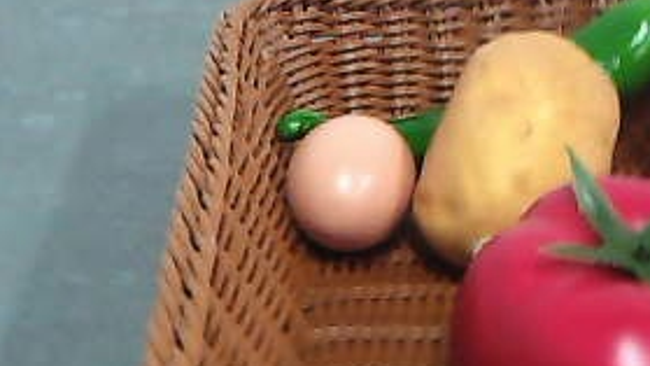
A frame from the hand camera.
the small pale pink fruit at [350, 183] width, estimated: 4.1 cm
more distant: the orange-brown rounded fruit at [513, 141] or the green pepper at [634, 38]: the green pepper
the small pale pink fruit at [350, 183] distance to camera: 33.8 cm
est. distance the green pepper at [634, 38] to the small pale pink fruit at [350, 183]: 13.0 cm
